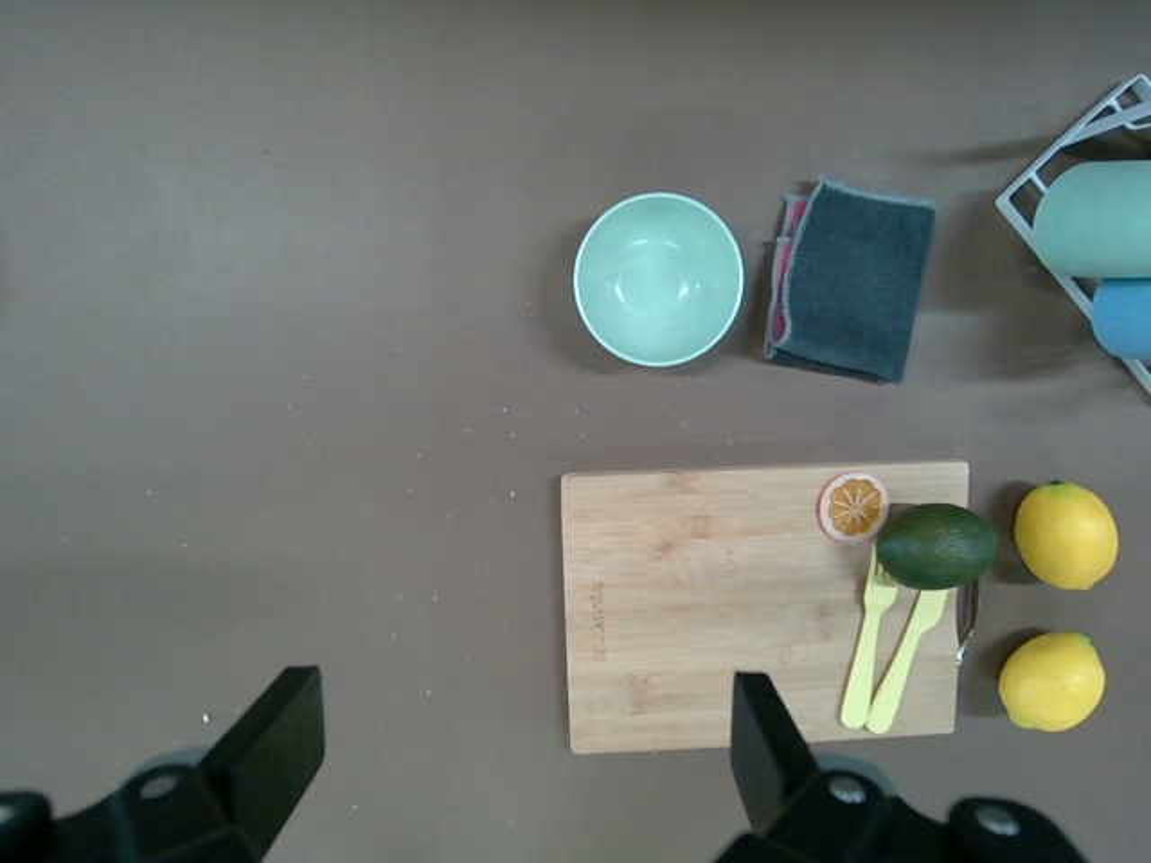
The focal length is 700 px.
Check whether the green bowl measures more than 77 millimeters from side to side.
A. Yes
B. No
-> A. Yes
